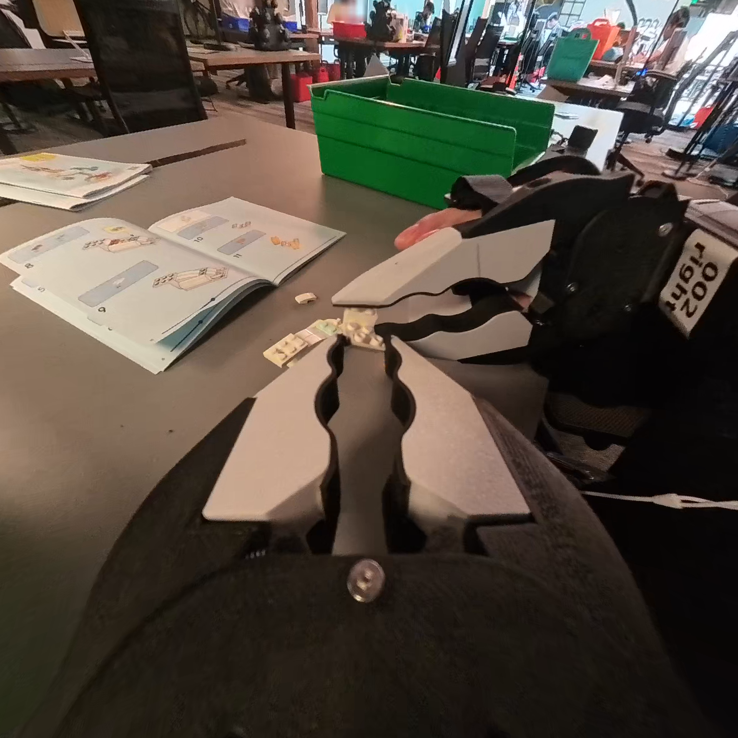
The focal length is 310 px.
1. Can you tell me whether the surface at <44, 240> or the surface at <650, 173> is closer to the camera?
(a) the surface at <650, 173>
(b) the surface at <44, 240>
b
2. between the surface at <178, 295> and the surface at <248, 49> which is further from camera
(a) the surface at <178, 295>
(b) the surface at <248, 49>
b
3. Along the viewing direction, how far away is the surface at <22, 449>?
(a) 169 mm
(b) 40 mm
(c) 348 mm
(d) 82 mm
a
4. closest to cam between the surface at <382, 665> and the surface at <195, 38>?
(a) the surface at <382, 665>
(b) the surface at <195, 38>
a
